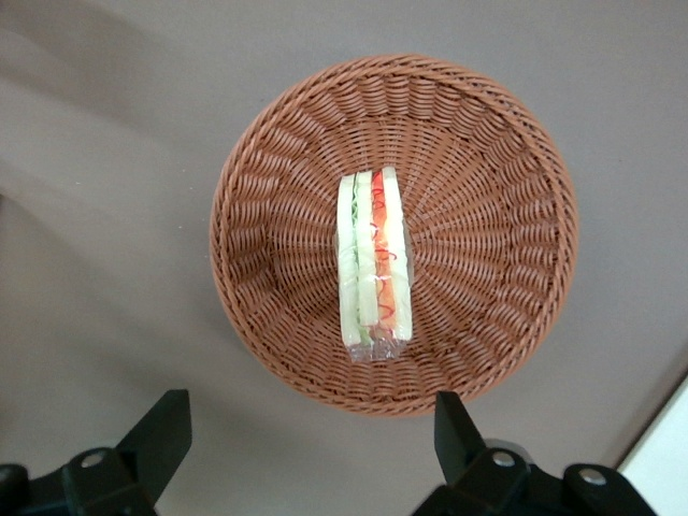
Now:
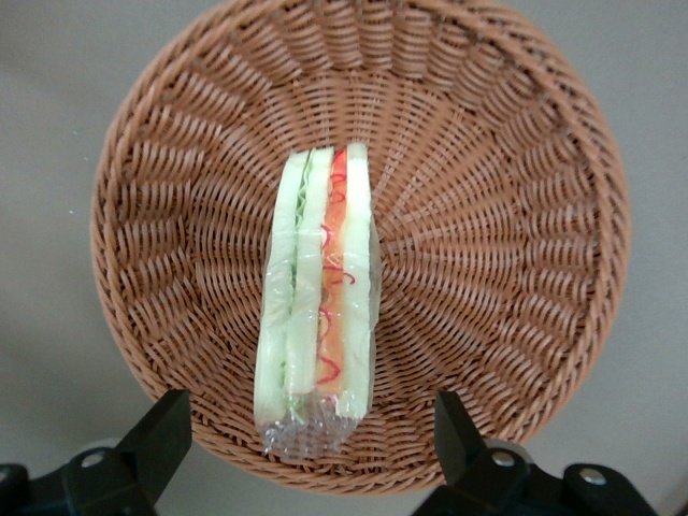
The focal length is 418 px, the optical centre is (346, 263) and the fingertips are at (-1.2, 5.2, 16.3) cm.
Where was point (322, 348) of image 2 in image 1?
[380, 299]
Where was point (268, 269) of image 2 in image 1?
[339, 253]
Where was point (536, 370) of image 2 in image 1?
[523, 317]
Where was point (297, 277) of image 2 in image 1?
[359, 257]
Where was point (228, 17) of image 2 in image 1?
[302, 92]
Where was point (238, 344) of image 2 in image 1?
[306, 316]
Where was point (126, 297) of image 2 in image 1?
[233, 282]
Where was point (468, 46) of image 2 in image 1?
[460, 99]
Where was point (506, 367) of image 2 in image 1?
[502, 318]
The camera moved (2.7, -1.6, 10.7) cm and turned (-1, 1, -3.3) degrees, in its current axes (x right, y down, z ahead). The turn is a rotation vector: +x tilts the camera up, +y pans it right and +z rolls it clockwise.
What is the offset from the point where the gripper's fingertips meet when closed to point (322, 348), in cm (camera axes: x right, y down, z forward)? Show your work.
Same point in image 1: (380, 299)
Lens distortion: small
With the camera's turn undone = (380, 299) rotated by (1, -1, 3.3) degrees = (371, 293)
Parallax in y = 293 - 348 = -55 px
Pixels from centre = 293 - 263 = 30 px
Depth = (focal length * move down - pixels from centre * move ahead) / parallax = (418 * (-1.6) - 30 * 10.7) / (-55) = (-668.8 - 321) / (-55) = -989.8 / (-55) = 18.0 cm
Right of the camera = (x - centre x) * depth / focal length = (322 - 346) * 18.0 / 418 = -1.0 cm
Down from the camera = (y - centre y) * depth / focal length = (348 - 263) * 18.0 / 418 = 3.7 cm
From the fingertips = (right, down, depth) - fingertips = (-1.0, 3.7, 18.0) - (-1.2, 5.2, 16.3) = (0.2, -1.5, 1.7) cm
Would the fingertips close on that exact spot? no
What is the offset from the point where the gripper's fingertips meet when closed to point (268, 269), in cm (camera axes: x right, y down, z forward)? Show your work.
Same point in image 1: (339, 253)
Lens distortion: small
With the camera's turn undone = (339, 253) rotated by (1, -1, 3.3) degrees = (332, 245)
Parallax in x = 332 - 268 = 64 px
Pixels from centre = 332 - 346 = -14 px
Depth = (focal length * move right - pixels from centre * move ahead) / parallax = (418 * 2.7 - (-14) * 10.7) / 64 = (1128.6 - (-149.8)) / 64 = 1278.4 / 64 = 20.0 cm
Right of the camera = (x - centre x) * depth / focal length = (268 - 346) * 20.0 / 418 = -3.7 cm
Down from the camera = (y - centre y) * depth / focal length = (269 - 263) * 20.0 / 418 = 0.3 cm
From the fingertips = (right, down, depth) - fingertips = (-3.7, 0.3, 20.0) - (-1.2, 5.2, 16.3) = (-2.5, -4.9, 3.7) cm
Would the fingertips close on that exact spot? no
